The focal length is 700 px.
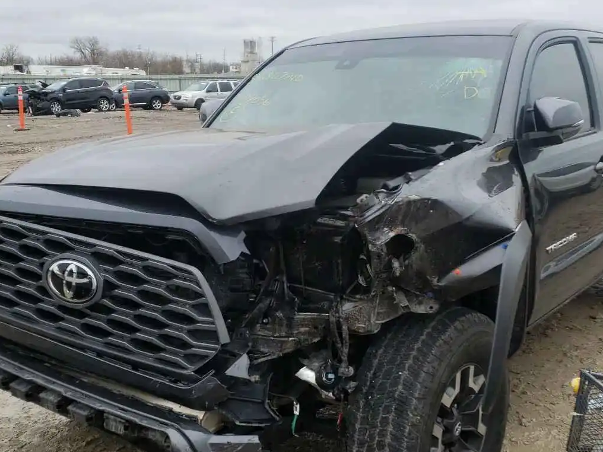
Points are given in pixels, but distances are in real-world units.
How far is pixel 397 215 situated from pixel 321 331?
18.0 inches

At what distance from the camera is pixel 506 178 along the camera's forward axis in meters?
2.82

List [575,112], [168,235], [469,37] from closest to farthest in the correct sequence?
[168,235]
[575,112]
[469,37]

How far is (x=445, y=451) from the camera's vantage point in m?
2.43

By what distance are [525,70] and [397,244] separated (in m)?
1.41

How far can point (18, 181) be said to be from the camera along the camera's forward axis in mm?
2673

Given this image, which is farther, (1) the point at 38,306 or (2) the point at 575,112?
(2) the point at 575,112

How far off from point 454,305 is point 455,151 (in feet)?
2.14

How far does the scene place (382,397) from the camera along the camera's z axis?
224 centimetres

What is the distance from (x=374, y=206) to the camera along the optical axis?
2298 mm

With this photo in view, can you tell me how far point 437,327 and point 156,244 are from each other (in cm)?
101

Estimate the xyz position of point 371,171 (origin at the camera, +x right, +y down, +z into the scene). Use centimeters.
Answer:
(28, -22, 285)

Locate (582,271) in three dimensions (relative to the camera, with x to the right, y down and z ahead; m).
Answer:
(1.44, 0.24, 3.62)

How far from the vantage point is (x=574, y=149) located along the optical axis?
3435mm

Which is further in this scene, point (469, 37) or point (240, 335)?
point (469, 37)

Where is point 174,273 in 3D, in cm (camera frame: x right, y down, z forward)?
(-40, 15, 217)

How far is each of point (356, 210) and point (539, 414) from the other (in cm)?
188

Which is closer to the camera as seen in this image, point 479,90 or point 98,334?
point 98,334

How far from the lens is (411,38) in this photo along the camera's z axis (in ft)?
12.1

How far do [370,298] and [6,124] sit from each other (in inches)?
894

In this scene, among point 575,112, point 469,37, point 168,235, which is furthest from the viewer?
point 469,37

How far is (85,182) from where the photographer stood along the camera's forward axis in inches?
95.9

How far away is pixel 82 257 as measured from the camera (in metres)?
2.30
